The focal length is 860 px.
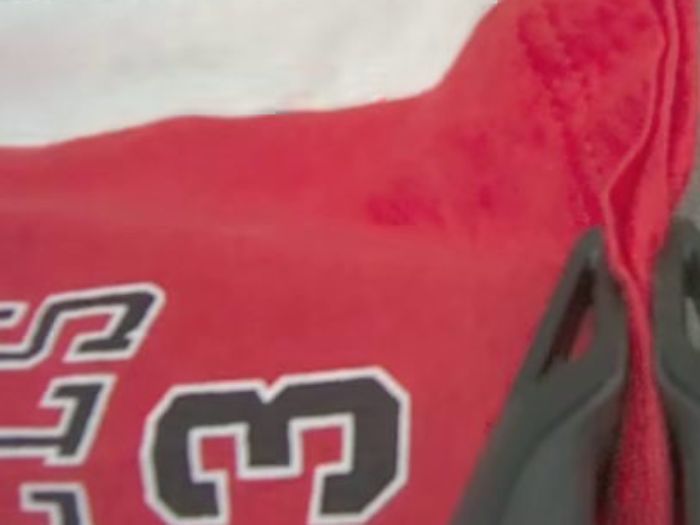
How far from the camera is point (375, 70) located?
144 mm

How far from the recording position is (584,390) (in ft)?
0.261

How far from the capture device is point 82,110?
163 millimetres

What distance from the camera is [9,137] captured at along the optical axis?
164 mm

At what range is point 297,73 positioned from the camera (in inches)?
5.93

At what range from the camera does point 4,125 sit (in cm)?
16.7

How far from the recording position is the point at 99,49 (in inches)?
6.58
